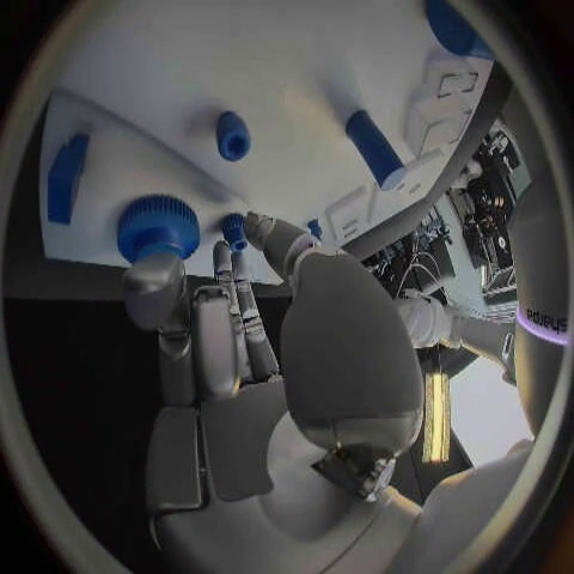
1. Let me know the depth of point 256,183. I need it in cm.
It's 9.7 cm away.
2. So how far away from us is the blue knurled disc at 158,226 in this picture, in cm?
Its depth is about 8.2 cm.
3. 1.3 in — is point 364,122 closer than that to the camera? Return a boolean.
false
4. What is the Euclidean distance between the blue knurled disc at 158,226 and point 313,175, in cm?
Best guess: 11.3 cm.
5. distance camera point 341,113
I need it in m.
Roughly 0.065 m from the viewpoint.
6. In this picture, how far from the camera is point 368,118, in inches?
I'd say 2.6 in.
